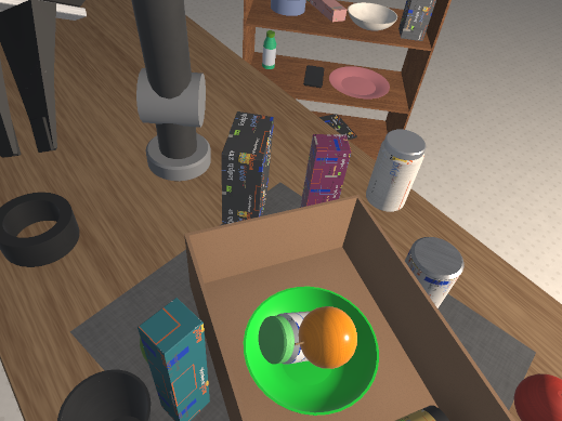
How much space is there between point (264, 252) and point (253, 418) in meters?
0.23

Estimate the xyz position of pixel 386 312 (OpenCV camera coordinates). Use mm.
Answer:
(154, 149, 635)

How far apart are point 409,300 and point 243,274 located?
252 mm

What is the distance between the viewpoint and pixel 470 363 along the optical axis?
1.570 ft

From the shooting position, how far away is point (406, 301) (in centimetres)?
57.6

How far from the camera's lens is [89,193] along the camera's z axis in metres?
0.77

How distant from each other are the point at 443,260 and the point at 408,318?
93mm

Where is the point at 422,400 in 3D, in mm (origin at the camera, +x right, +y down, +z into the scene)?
(185, 248, 562)

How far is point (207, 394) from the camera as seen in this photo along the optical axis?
1.703ft

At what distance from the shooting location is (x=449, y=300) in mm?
677

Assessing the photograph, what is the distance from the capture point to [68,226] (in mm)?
658

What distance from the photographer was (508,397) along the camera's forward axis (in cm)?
57.7

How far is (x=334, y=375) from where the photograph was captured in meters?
0.57

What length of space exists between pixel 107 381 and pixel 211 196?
0.39 metres

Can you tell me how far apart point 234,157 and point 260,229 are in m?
0.11

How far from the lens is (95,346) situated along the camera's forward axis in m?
0.58

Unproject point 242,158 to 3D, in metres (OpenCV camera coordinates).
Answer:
(-0.054, -0.072, 0.603)

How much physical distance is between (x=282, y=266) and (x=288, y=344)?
20.2 cm
